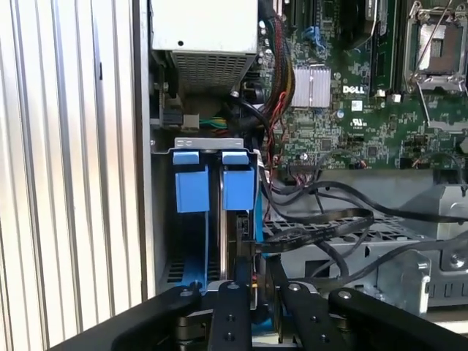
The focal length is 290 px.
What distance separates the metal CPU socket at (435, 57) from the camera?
Approximately 33.5cm.

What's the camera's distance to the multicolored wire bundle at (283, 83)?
Approximately 25.3cm.

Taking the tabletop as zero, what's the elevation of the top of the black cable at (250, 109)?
Approximately 9.0cm.

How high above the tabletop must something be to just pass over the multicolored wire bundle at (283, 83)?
Approximately 8.7cm.

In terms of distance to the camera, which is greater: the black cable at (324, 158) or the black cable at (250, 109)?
The black cable at (324, 158).

